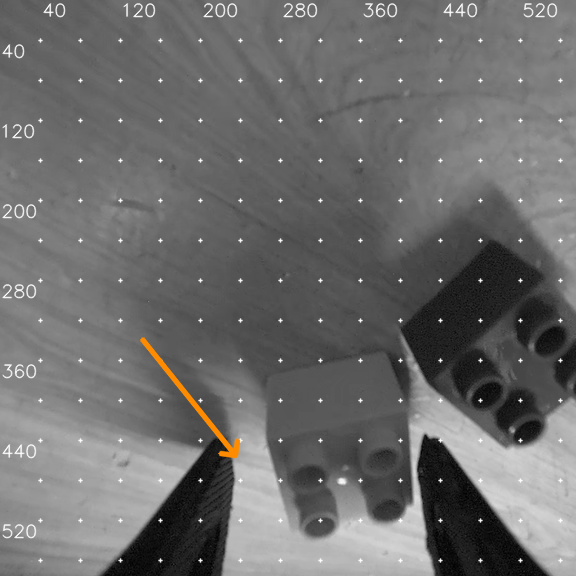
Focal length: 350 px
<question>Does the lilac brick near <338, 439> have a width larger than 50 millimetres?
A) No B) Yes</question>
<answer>A</answer>
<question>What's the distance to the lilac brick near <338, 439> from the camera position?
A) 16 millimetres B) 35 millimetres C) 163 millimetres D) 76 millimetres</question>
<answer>D</answer>
